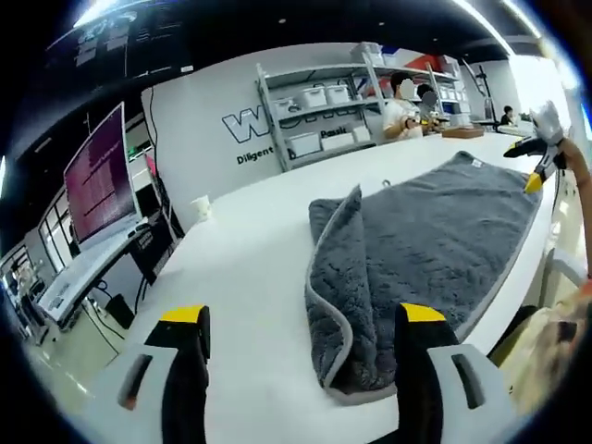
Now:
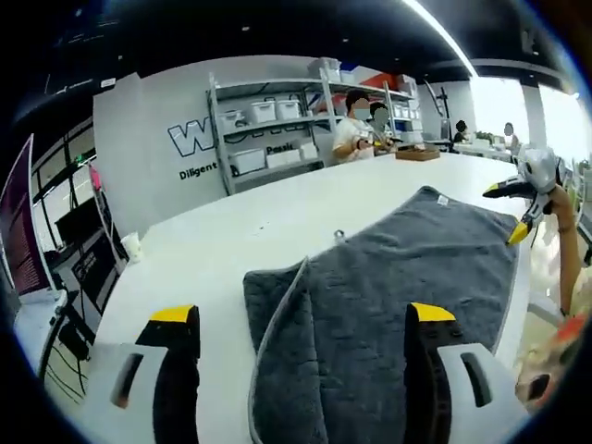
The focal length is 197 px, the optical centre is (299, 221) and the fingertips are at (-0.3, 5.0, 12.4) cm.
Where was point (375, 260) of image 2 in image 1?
[413, 196]
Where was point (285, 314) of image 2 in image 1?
[341, 219]
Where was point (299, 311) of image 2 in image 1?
[351, 218]
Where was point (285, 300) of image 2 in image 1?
[341, 208]
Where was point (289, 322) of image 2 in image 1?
[344, 225]
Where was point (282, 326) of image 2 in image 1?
[339, 227]
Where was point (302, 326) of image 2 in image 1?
[354, 227]
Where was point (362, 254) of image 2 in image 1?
[403, 193]
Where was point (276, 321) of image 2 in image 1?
[334, 221]
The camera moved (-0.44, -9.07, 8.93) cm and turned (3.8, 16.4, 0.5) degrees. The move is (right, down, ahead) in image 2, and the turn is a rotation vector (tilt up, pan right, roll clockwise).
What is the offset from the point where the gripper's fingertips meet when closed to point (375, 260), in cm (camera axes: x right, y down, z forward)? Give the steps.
In image 1: (413, 196)
Lens distortion: too large to triangulate
Depth ≈ 30.2 cm
Right of the camera ≈ 12.4 cm
Down from the camera ≈ 6.3 cm
From the fingertips = (right, down, depth) - fingertips = (12.4, 6.3, 30.2) - (-0.3, 5.0, 12.4) = (12.7, 1.3, 17.8) cm
Would the fingertips close on that exact spot? no
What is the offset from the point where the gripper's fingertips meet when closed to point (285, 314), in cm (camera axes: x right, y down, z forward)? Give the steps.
In image 1: (341, 219)
Lens distortion: too large to triangulate
Depth ≈ 20.9 cm
Right of the camera ≈ -1.7 cm
Down from the camera ≈ 10.7 cm
From the fingertips = (right, down, depth) - fingertips = (-1.7, 10.7, 20.9) - (-0.3, 5.0, 12.4) = (-1.4, 5.7, 8.5) cm
Would the fingertips close on that exact spot? no
